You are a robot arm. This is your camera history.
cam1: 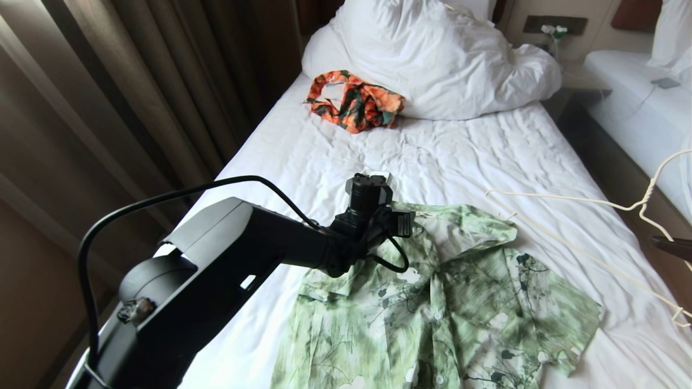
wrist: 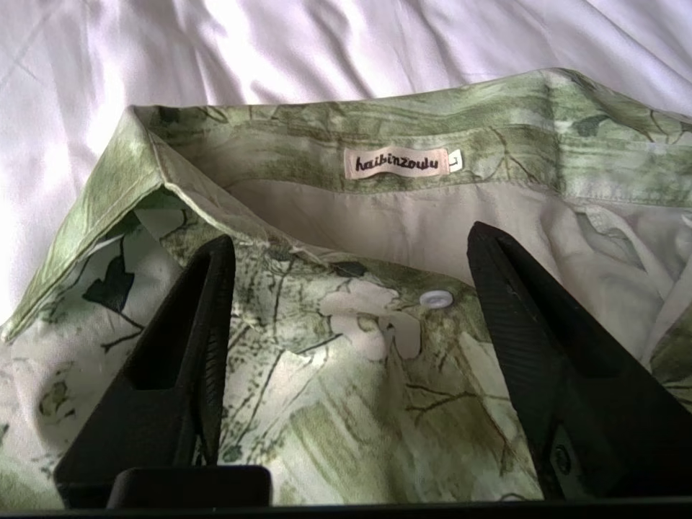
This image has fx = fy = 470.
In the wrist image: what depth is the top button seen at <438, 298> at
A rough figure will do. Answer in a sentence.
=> I'd estimate 7 in.
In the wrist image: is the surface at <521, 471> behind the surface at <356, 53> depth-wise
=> No.
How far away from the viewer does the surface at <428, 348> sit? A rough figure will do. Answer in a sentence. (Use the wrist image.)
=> Its depth is about 7 in.
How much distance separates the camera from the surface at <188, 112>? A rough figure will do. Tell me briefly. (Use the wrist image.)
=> Looks like 8 in.
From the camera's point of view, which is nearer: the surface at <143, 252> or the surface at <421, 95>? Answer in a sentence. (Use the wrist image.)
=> The surface at <143, 252> is in front.
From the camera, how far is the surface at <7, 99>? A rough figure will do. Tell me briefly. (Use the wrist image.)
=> Maybe 7 in.
